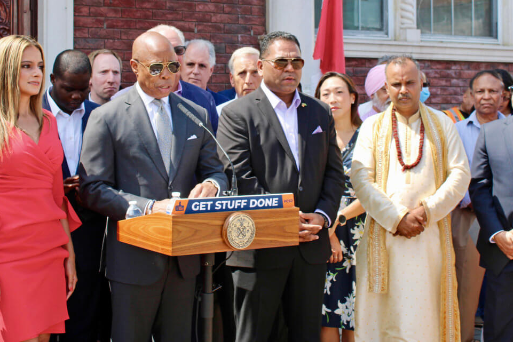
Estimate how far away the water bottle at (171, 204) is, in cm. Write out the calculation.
Endpoints: (177, 191), (169, 214)
Actual size: about 10.0 cm
Size in the image = sqrt((177 - 169)^2 + (214 - 191)^2) = 24 px
Focal length: about 620 px
Depth = focal length * actual size / size in the image = 620 * 10.0 / 24 = 258.3 cm
